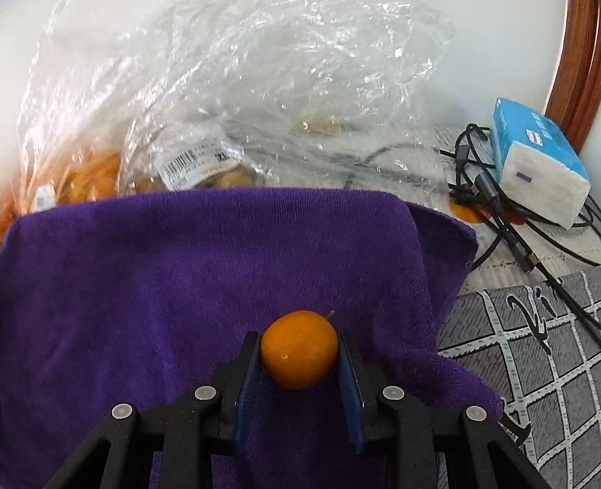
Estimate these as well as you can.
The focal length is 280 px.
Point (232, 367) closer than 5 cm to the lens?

No.

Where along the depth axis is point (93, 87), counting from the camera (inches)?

7 in.

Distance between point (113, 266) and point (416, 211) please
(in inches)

8 in.

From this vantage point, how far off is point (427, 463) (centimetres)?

4 cm.

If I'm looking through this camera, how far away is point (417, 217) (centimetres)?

14 cm.

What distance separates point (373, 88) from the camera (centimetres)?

19 cm.

